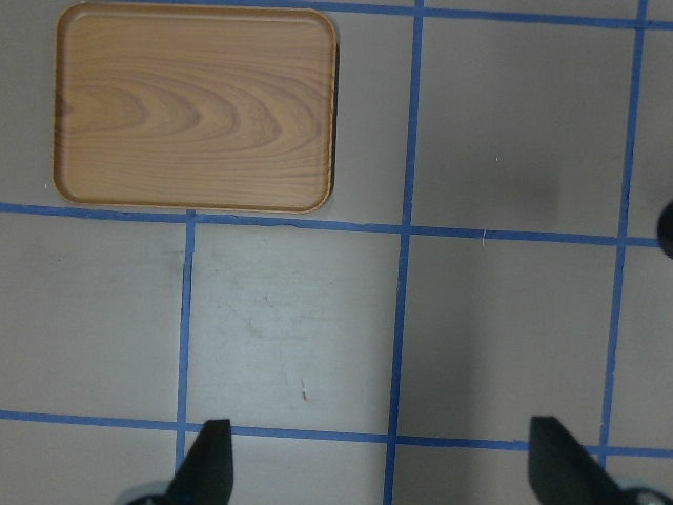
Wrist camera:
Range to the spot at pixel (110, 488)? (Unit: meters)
0.557 m
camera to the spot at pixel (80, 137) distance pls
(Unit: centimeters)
53.9 cm
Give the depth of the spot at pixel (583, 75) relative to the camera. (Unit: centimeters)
53.3 cm
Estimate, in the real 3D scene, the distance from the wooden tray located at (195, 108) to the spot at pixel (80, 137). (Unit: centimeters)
13.2 cm
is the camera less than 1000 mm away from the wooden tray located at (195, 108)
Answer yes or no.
yes
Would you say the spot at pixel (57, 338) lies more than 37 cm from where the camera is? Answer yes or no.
yes
